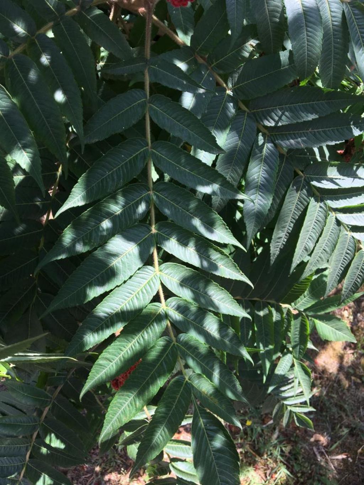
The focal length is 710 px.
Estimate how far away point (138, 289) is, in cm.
61.2
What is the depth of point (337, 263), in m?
0.714
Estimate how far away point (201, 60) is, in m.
0.702
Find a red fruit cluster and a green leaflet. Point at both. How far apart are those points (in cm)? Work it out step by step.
Red fruit cluster: pixel (123, 377), depth ≈ 78.4 cm
Green leaflet: pixel (36, 104), depth ≈ 61.5 cm
Offset in the image plane ≈ 27.5 cm
Depth offset = 78.4 - 61.5 = 16.9 cm
Total distance = √(offset in the image plane² + depth offset²) = √(27.5² + 16.9²) = 32.3 cm
